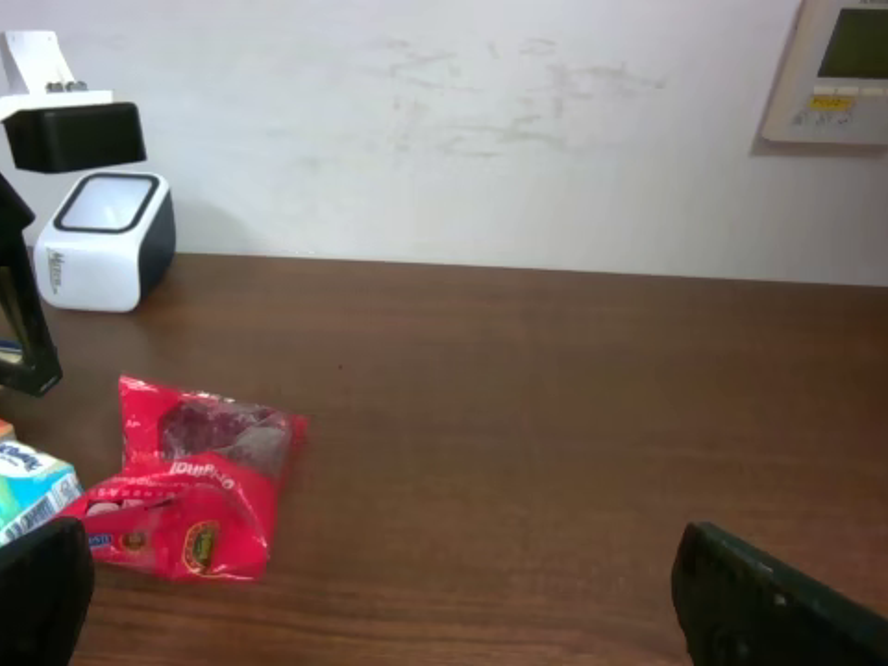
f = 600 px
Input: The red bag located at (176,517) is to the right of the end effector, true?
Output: no
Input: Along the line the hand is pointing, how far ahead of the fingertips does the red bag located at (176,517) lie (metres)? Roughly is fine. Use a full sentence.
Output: Depth-wise, along the approach, the red bag located at (176,517) lies in front of the fingers by 0.14 m.
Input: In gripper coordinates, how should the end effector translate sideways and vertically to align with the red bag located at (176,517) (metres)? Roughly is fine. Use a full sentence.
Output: The sideways and vertical offset from the gripper's axis to the red bag located at (176,517) is 0.09 m to the left and 0.12 m down.
